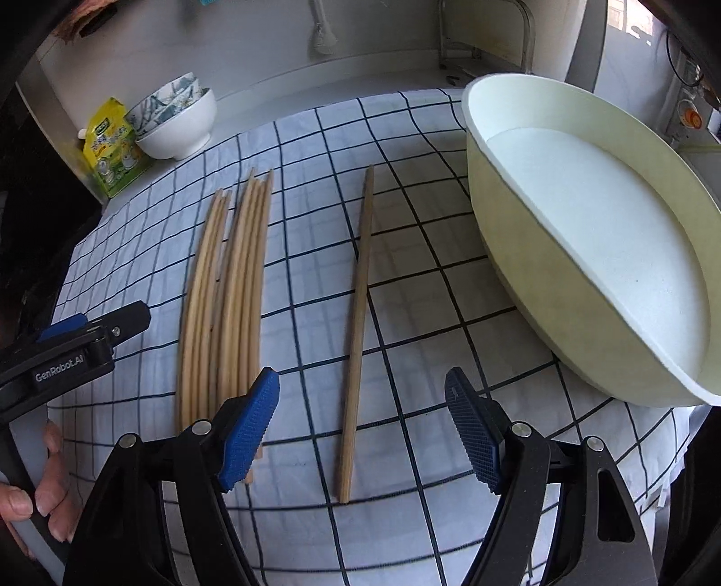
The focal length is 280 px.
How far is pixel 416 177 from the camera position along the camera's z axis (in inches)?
7.99

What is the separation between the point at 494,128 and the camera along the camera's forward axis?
0.178m

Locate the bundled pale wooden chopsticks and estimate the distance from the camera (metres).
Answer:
(230, 297), 0.167 metres

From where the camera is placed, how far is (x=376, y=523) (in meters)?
0.107

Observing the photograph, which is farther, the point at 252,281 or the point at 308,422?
the point at 252,281

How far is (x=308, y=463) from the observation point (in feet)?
0.417

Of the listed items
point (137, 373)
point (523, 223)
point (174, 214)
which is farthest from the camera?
point (174, 214)

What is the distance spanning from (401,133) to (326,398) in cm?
24.7

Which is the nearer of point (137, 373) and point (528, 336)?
point (528, 336)

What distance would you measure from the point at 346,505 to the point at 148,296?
22.8 cm

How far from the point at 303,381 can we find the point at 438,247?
0.117m

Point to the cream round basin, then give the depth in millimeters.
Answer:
(532, 252), 91 millimeters

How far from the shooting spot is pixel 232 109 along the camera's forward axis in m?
0.338

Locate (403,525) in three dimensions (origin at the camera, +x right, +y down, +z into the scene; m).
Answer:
(0.021, 0.107, 0.104)

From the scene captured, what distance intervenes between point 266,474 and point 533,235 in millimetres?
170

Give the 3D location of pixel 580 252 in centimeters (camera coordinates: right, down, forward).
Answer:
(13.4, -3.4, 12.8)

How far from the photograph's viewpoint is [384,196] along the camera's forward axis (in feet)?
0.649

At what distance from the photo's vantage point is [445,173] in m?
0.201

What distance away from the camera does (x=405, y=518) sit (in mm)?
106
